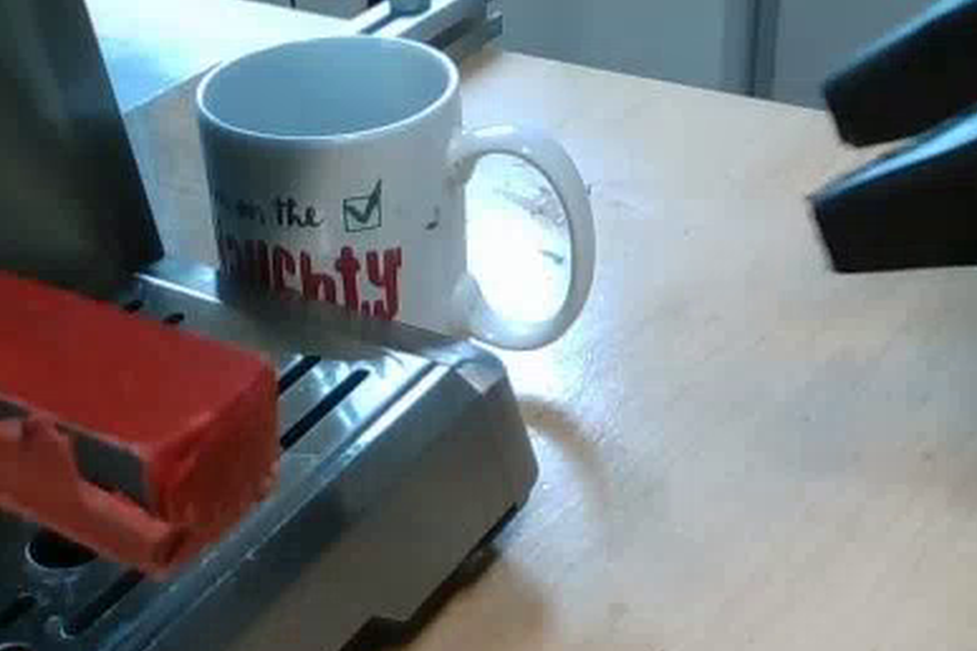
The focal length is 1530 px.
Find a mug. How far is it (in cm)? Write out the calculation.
Pixel: (339, 152)
Opposite edges: (203, 133), (591, 226)
Size in pixels = √((591 − 203)² + (226 − 133)²) = 399 px
Physical size ≈ 11.9 cm
Distance from the camera = focal length × physical size / size in pixels = 1530 × 11.9 / 399 = 45.6 cm
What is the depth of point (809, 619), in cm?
39.9
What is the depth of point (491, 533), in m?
0.424
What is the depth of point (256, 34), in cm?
75.3
